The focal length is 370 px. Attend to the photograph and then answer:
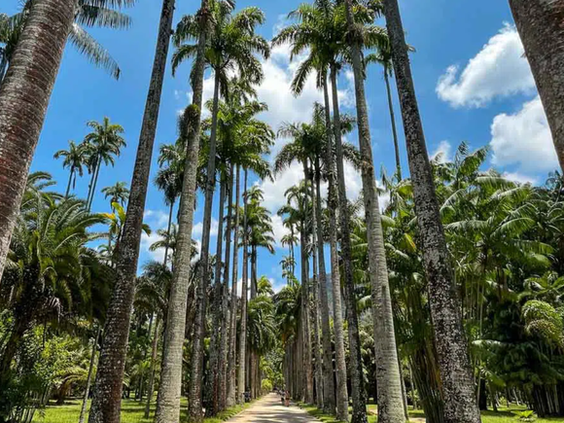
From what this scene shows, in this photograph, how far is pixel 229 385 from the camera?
25.3 meters

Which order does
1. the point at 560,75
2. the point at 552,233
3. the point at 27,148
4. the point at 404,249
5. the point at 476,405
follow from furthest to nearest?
the point at 552,233, the point at 404,249, the point at 476,405, the point at 27,148, the point at 560,75

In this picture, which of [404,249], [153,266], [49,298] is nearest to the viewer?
[49,298]

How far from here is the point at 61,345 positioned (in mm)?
15310

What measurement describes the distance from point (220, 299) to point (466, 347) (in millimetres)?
15873

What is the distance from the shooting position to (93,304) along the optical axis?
55.5ft

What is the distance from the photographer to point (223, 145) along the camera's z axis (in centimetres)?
2203

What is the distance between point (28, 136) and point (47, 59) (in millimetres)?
1065

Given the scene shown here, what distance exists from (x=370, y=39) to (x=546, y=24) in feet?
44.8

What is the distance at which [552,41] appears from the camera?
3.55 metres

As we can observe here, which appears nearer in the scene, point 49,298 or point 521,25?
point 521,25

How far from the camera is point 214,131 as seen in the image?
17.2m

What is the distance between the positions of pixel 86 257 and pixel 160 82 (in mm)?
9194

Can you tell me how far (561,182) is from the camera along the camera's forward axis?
3221cm

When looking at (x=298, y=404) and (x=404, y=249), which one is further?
(x=298, y=404)

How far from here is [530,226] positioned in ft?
47.5

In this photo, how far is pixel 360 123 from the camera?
13229 mm

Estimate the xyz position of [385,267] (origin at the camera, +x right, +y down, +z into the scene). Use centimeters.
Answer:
(318, 173, 1128)

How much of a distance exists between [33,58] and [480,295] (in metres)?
16.6

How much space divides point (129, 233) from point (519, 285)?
27.8 meters

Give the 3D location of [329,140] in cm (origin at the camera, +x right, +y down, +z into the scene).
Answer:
(245, -366, 1907)

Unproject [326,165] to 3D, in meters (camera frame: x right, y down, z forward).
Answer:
(2.89, -2.97, 24.01)

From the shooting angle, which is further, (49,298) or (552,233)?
(552,233)
